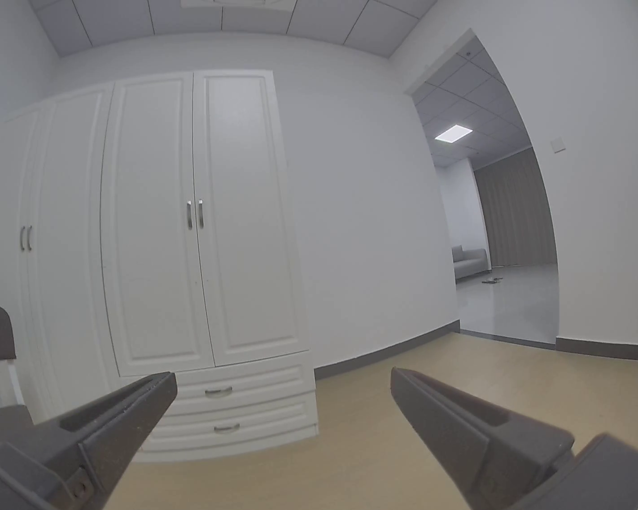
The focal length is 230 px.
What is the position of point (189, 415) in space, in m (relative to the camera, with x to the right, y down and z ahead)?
(-0.497, 0.652, 0.719)

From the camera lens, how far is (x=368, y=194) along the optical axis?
5.861 feet

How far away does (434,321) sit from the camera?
196.5 centimetres

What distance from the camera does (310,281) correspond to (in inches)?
60.83

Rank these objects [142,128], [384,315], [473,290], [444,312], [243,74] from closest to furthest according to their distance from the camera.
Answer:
[142,128]
[243,74]
[384,315]
[444,312]
[473,290]

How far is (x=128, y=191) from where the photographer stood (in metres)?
0.71

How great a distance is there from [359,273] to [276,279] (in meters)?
0.91

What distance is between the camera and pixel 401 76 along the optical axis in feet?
7.04

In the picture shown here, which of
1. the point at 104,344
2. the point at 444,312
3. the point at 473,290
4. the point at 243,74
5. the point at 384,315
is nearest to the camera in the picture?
the point at 104,344

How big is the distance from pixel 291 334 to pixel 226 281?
0.34 m

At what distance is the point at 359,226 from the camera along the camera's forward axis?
1.73 meters

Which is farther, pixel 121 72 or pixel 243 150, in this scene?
pixel 121 72

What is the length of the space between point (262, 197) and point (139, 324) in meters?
0.70

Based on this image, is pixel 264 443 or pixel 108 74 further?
pixel 108 74

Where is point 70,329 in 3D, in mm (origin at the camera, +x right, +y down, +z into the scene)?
(-958, 296, 566)

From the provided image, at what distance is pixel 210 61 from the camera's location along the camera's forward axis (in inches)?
53.81

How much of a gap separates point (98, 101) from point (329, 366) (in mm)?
2063

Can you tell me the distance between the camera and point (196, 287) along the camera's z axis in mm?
792

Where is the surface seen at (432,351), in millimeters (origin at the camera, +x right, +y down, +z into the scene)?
(925, 752, 1728)

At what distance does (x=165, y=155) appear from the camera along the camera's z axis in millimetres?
776

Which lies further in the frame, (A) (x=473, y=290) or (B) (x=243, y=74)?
(A) (x=473, y=290)

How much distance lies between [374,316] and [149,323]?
1467 mm

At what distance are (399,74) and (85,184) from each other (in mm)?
2938
